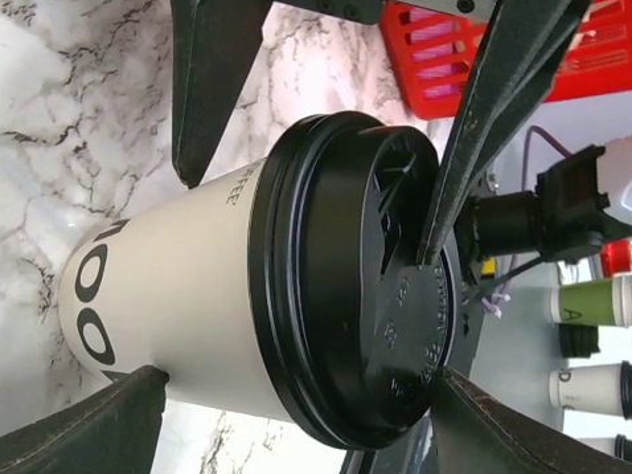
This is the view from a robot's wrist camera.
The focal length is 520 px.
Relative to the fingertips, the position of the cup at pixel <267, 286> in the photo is higher.
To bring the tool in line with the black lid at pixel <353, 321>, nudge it right.
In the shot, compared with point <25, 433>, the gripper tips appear higher.
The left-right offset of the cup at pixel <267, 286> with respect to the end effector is 0.003 m left.
